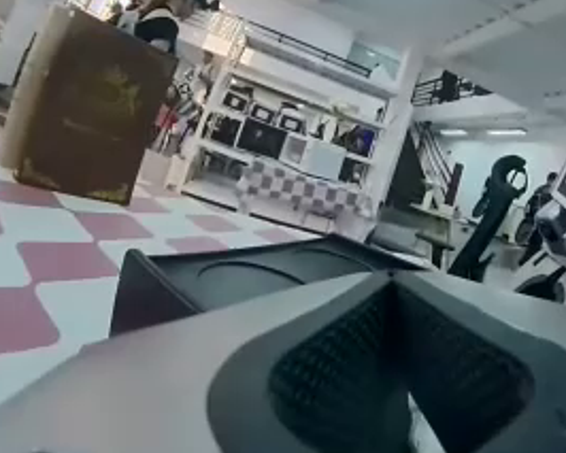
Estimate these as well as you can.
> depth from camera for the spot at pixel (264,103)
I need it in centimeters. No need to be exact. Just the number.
352
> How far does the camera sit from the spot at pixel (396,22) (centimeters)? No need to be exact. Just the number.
331
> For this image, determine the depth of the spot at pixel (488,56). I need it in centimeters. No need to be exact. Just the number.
320
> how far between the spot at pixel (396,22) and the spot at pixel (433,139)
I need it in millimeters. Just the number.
2135
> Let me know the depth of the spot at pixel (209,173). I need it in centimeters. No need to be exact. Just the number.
412
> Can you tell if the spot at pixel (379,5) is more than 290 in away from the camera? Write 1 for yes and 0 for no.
0
